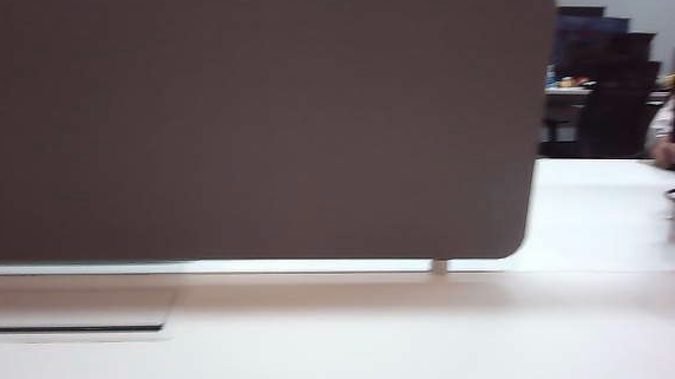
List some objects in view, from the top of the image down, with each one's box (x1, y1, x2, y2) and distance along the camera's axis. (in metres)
black monitor: [552, 15, 630, 78]; 3.629 m
black office chair: [539, 63, 660, 158]; 3.168 m

